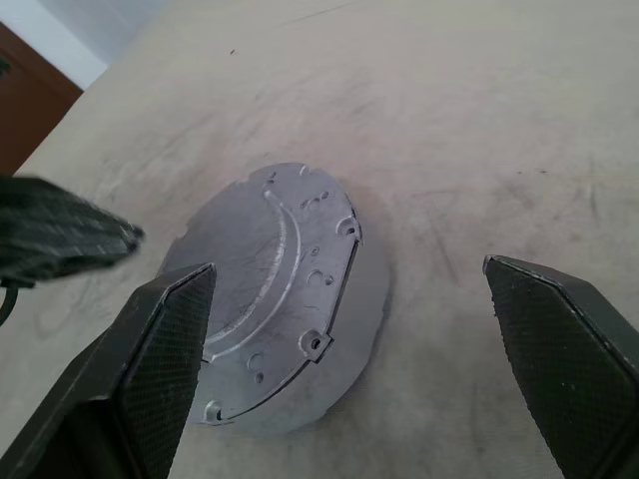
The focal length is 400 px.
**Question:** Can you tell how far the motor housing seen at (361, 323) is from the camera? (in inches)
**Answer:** 4.6 in

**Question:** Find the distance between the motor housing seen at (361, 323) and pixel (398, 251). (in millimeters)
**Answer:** 38 mm

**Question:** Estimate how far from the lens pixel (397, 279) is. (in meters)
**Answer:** 0.138 m

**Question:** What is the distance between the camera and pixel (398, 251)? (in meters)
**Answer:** 0.144 m

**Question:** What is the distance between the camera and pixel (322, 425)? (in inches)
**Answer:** 4.8 in

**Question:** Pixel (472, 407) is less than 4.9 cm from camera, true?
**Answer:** no

